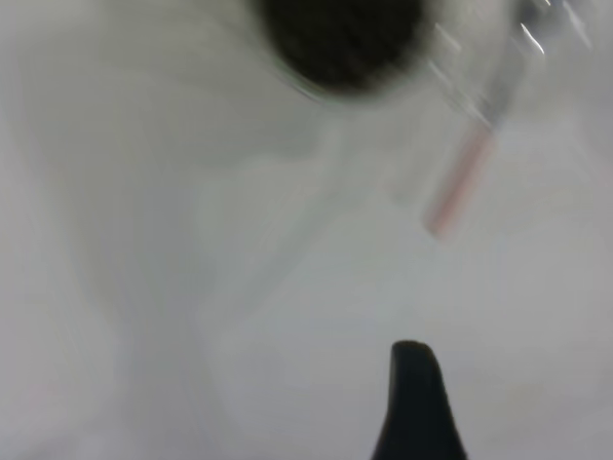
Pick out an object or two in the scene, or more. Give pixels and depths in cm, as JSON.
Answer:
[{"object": "beans", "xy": [340, 31], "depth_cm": 27.8}]

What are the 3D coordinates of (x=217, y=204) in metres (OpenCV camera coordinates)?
(-0.051, -0.014, 0.358)

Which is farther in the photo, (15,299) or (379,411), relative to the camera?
(379,411)

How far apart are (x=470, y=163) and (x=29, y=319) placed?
271 millimetres

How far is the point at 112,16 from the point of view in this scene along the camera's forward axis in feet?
1.03

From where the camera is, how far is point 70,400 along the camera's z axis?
0.39m

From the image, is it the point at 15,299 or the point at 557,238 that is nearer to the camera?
the point at 15,299

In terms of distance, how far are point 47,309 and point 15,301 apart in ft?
0.06

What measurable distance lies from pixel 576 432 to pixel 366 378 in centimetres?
16.9

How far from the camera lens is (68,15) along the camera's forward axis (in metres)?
0.31

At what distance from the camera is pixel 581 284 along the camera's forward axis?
413 millimetres

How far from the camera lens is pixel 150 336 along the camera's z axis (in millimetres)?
378

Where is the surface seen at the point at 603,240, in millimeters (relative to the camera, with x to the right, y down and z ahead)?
(190, 7, 403)

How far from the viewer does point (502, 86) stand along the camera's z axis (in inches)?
14.13

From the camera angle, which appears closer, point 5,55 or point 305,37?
point 305,37

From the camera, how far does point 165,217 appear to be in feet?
1.17

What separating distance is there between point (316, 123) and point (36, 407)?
0.782 feet

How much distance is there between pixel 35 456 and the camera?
39.4 centimetres
